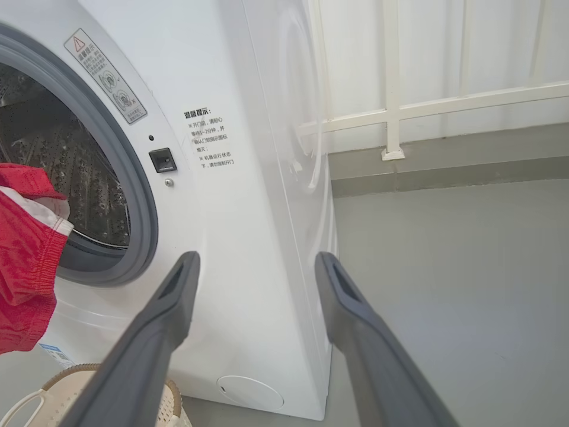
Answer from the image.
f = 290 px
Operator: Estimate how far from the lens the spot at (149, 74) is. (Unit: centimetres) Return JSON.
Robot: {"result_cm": 18.0}
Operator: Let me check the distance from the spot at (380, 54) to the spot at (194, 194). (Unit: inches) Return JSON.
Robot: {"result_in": 29.6}
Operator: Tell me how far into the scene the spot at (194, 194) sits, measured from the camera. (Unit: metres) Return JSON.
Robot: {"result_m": 0.244}
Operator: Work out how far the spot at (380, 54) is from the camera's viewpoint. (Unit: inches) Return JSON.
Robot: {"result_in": 31.0}
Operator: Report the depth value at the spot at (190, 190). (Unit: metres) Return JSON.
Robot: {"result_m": 0.243}
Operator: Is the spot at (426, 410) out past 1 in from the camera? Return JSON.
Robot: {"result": true}
